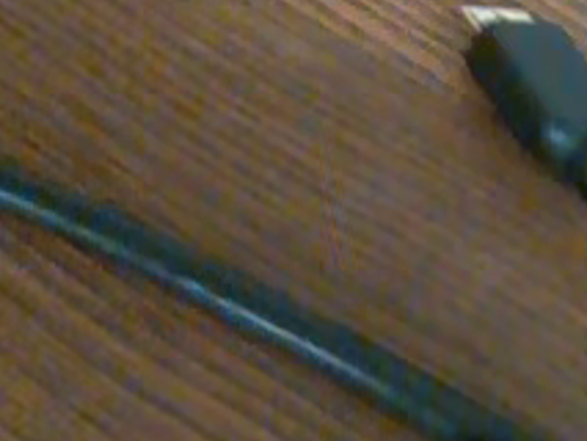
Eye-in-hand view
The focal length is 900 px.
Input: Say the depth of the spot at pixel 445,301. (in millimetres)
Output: 116 millimetres
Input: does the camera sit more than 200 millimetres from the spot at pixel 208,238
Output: nope
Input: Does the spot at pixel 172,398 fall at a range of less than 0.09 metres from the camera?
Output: nope
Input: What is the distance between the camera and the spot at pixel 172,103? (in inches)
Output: 5.3 inches
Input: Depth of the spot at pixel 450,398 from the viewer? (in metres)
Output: 0.105 metres
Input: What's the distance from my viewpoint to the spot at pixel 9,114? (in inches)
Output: 5.4 inches
